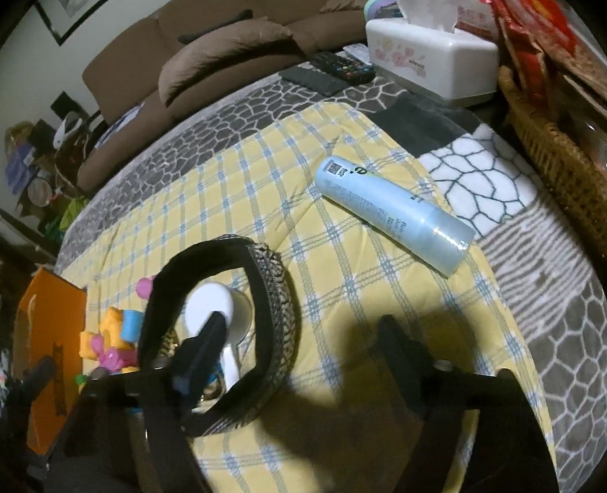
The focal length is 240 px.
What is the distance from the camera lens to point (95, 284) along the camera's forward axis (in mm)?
247

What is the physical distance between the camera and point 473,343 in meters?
0.110

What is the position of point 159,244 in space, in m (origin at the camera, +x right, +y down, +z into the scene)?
(-0.162, -0.003, 0.238)

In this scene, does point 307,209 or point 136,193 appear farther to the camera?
point 136,193

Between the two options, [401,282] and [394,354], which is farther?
[401,282]

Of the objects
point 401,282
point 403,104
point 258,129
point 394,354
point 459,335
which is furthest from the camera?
point 258,129

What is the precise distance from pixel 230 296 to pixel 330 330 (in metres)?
0.067

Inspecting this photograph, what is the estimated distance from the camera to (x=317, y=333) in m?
0.145

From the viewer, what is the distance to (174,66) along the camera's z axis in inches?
23.00

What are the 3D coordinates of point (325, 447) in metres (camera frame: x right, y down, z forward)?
(0.013, 0.120, 0.107)

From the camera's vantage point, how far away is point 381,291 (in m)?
0.146

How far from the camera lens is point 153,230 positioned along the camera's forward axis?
0.254m

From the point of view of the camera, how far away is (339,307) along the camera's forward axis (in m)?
0.149

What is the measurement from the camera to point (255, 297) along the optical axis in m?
0.136

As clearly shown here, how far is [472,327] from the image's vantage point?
115 mm

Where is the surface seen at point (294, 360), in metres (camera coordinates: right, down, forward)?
(-0.006, 0.072, 0.141)

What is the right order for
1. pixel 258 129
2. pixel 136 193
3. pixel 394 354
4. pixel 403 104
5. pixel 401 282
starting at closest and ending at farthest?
pixel 394 354
pixel 401 282
pixel 403 104
pixel 258 129
pixel 136 193

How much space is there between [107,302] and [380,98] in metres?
0.426

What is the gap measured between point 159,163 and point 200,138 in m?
0.089

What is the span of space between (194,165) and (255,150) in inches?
3.93

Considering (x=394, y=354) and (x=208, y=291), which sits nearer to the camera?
(x=394, y=354)

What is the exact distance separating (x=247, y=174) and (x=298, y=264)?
4.98 inches

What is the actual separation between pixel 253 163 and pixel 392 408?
25.4 cm
